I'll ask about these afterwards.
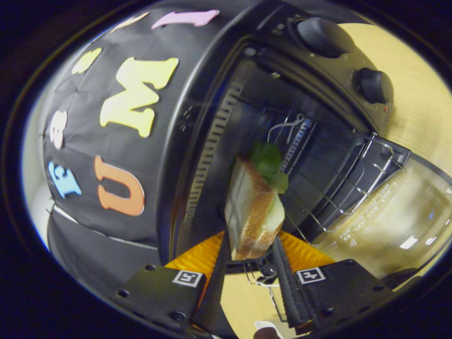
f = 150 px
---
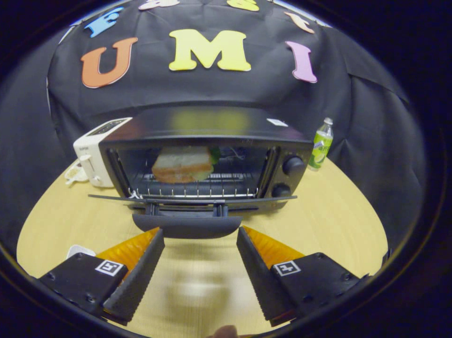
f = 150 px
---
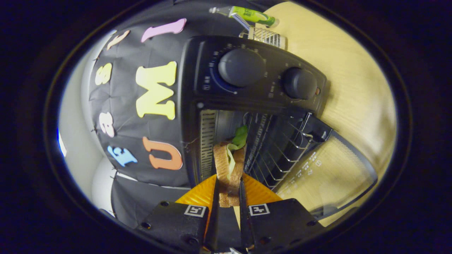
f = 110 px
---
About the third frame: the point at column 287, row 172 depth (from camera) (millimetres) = 168
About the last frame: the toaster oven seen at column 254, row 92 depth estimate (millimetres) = 91
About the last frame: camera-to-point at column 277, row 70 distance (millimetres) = 81
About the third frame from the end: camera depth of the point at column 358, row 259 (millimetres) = 81
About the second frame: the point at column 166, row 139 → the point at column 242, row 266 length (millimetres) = 243
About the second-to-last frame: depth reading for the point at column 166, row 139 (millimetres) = 179
